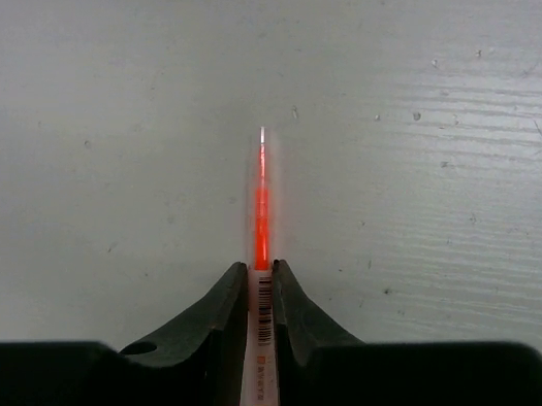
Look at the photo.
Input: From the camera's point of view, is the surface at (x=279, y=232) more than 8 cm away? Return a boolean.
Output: True
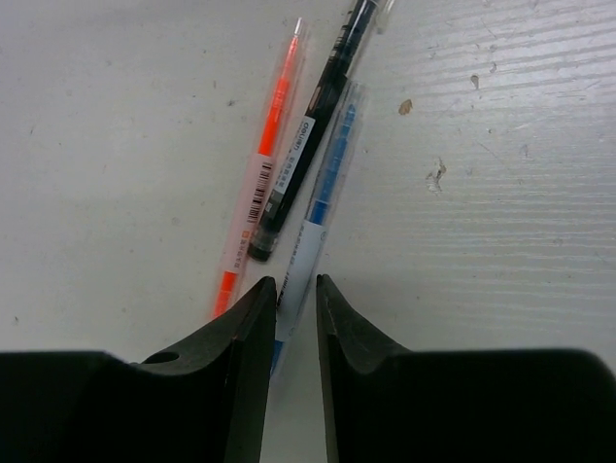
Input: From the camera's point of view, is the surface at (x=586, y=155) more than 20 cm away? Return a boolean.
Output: False
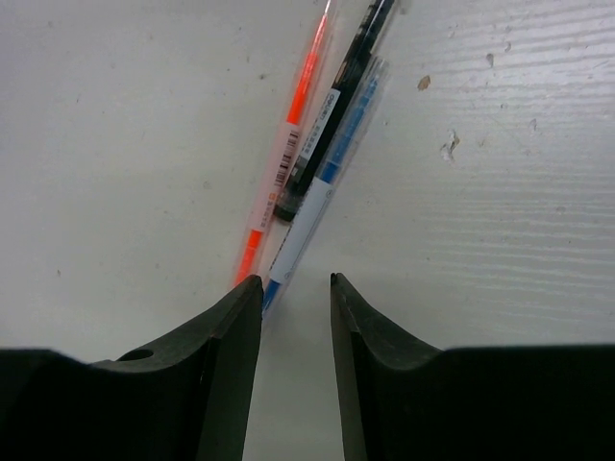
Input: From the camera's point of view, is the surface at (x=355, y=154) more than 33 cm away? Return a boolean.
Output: False
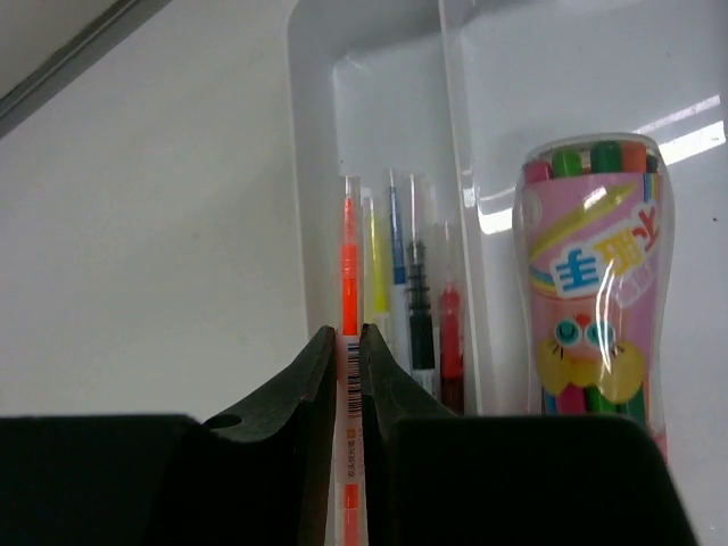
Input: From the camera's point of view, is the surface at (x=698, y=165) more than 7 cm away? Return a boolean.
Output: True
